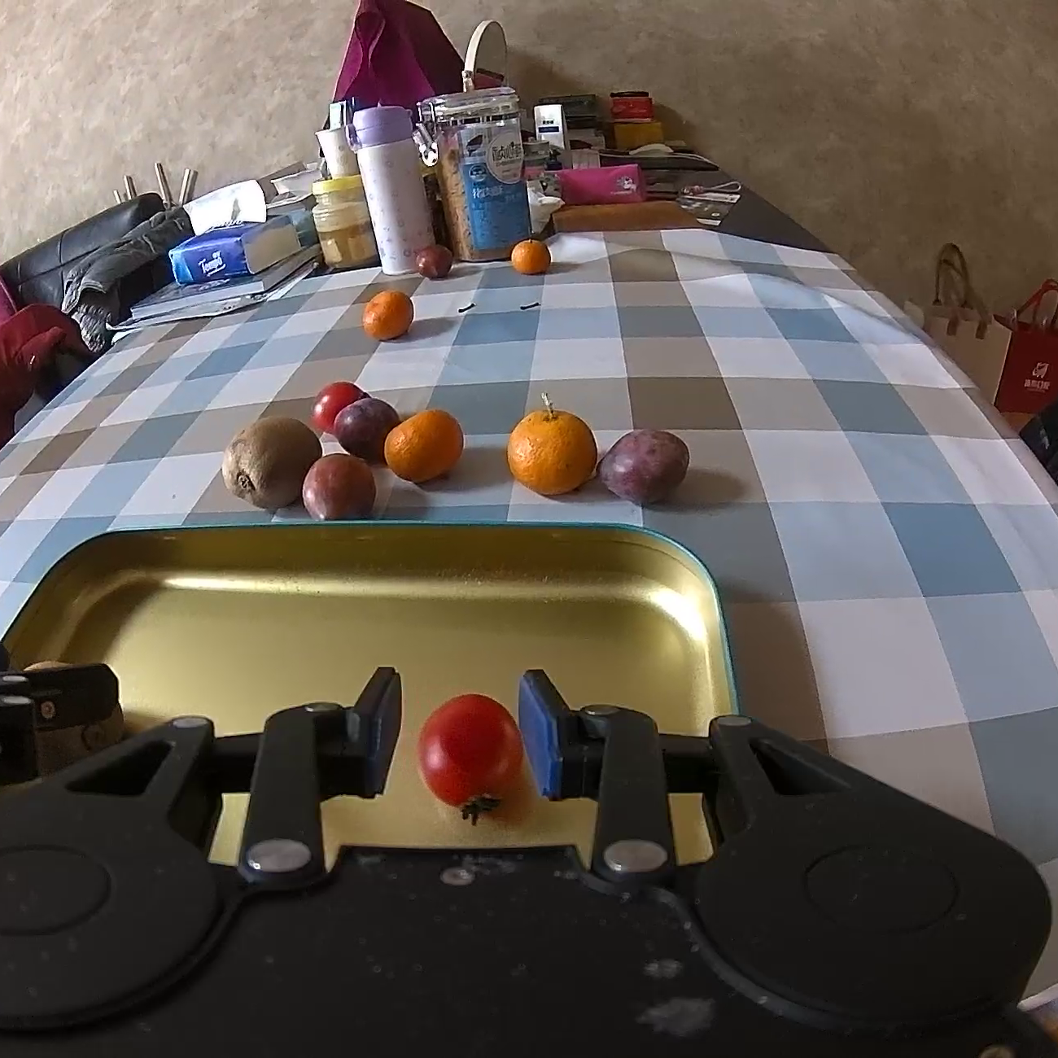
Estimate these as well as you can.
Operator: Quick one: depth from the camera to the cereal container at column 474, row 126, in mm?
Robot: 499
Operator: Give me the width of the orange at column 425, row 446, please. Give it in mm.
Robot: 41
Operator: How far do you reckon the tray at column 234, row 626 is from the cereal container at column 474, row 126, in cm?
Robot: 51.5
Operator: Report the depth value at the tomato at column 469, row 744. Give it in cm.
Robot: 15.7
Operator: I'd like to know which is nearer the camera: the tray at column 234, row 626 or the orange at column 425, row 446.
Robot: tray
